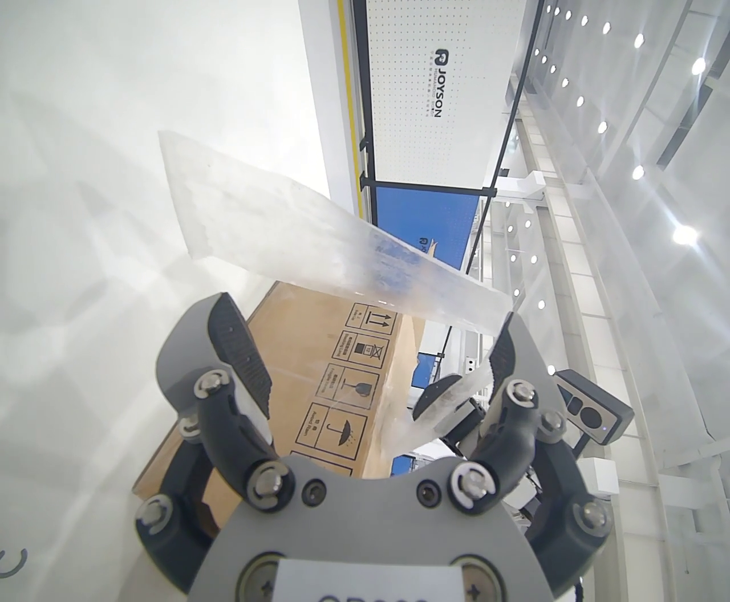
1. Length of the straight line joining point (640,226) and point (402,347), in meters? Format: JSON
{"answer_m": 6.29}
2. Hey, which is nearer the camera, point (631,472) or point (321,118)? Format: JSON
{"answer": "point (321,118)"}
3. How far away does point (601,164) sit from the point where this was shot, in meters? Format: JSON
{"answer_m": 5.13}
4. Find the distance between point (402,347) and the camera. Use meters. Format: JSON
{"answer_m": 0.28}
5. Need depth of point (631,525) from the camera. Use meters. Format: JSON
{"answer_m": 3.62}
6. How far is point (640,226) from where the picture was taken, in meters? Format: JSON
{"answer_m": 4.39}
